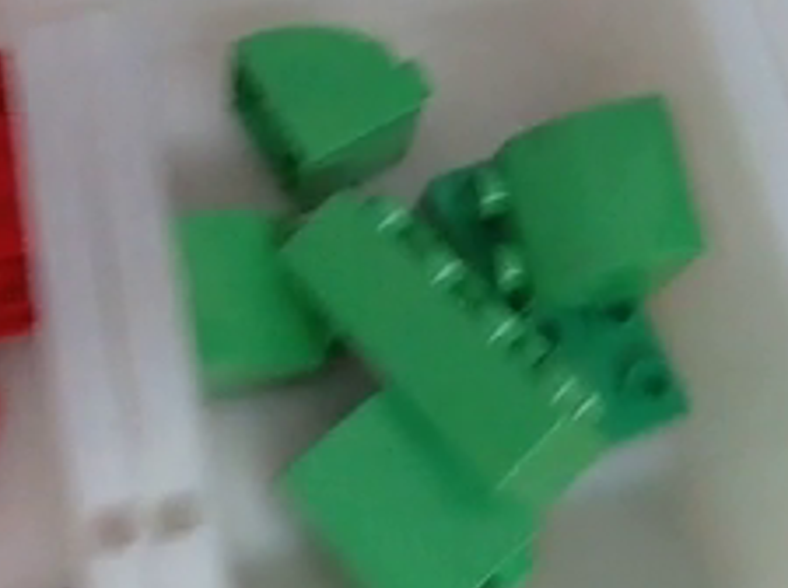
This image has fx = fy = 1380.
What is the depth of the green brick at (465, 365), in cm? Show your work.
Actual size: about 6.9 cm
Edge pixels: (314, 214), (576, 476)
Apparent size = sqrt((576 - 314)^2 + (476 - 214)^2) = 371 px
Depth = focal length * actual size / apparent size = 1380 * 6.9 / 371 = 25.7 cm
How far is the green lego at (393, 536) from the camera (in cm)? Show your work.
Actual size: about 2.8 cm
Edge pixels: (350, 580), (457, 473)
Apparent size = sqrt((457 - 350)^2 + (580 - 473)^2) = 151 px
Depth = focal length * actual size / apparent size = 1380 * 2.8 / 151 = 25.6 cm
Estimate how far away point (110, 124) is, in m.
0.232
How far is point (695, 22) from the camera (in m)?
0.251
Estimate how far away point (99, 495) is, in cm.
20.7
